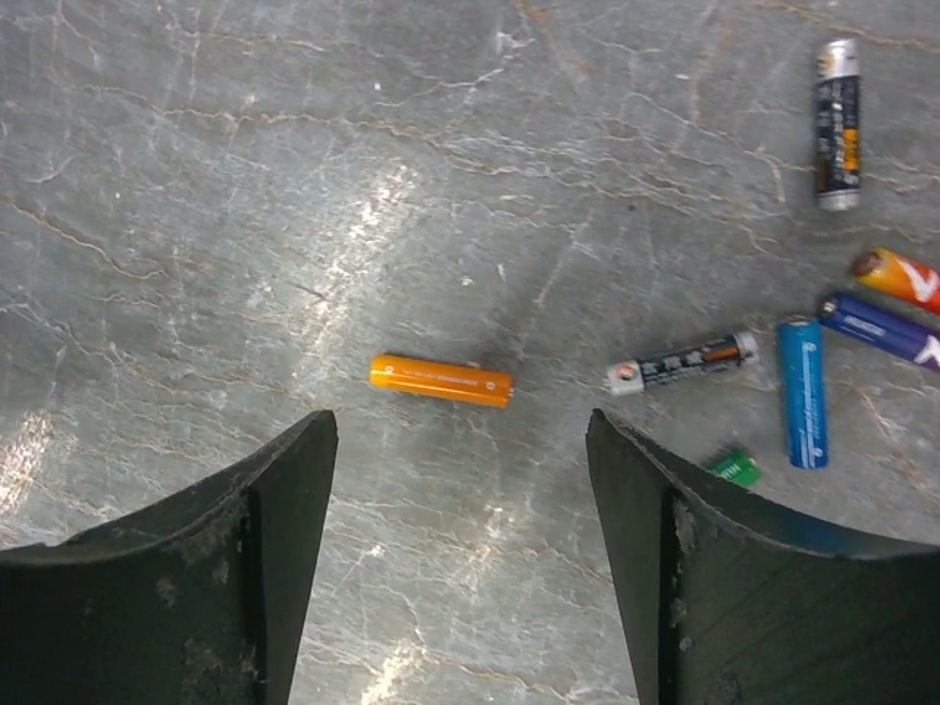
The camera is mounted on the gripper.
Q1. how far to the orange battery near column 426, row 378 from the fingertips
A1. 28 millimeters

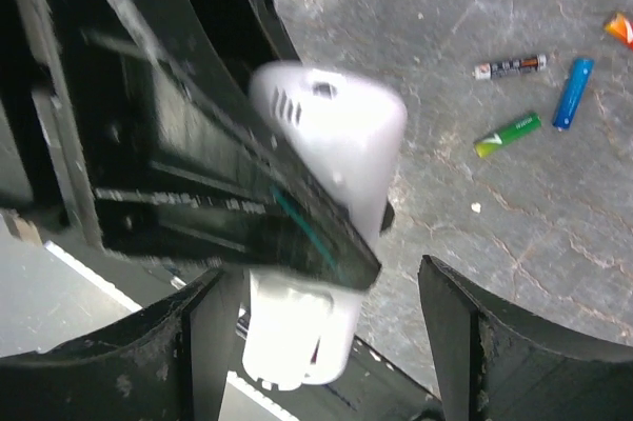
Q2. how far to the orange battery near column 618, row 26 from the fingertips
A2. 228 millimeters

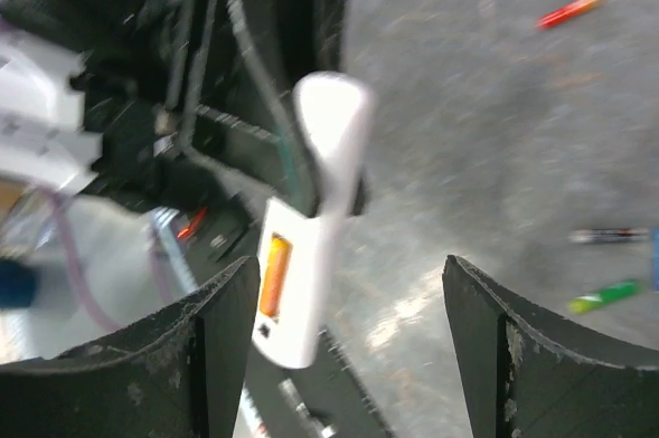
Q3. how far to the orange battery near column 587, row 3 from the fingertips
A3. 320 millimeters

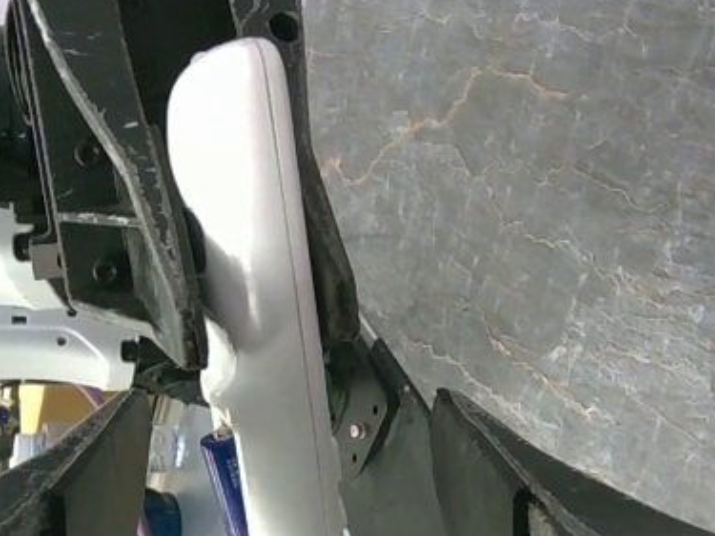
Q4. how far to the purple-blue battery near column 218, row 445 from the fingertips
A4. 16 millimeters

